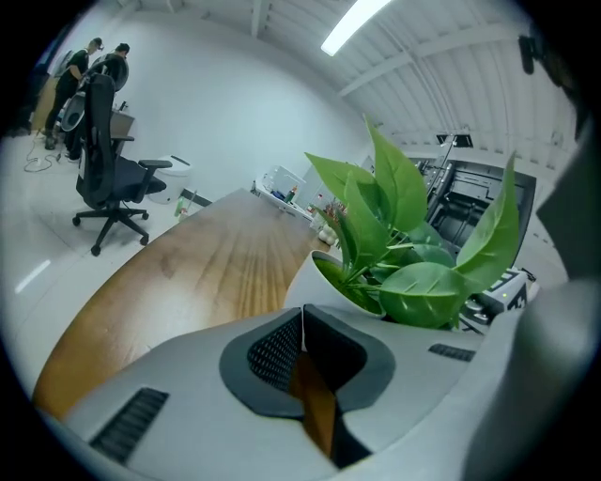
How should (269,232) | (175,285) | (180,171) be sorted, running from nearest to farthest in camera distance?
(175,285) → (269,232) → (180,171)

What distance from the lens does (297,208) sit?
3.938 feet

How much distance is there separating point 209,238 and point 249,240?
3.39 inches

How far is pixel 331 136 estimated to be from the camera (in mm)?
1811

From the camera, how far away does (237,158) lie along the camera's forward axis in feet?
5.28

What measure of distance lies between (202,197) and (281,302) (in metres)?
2.08

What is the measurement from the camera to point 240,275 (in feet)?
0.58

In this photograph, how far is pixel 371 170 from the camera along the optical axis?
6.768 ft

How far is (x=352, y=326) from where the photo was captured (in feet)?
0.23

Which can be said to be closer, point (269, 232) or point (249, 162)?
point (269, 232)

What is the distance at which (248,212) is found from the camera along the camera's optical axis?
40.9cm

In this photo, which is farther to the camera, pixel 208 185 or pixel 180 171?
pixel 208 185

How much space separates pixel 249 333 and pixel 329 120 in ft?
8.14

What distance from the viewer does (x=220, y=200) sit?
13.80 inches

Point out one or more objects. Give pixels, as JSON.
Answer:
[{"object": "white flower pot", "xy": [325, 281]}]

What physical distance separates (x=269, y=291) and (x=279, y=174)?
113.0 cm

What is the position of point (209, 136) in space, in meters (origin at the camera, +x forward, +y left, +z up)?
(1.387, 1.170, 1.313)

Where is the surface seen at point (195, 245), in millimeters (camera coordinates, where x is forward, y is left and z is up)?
(163, 141, -9)
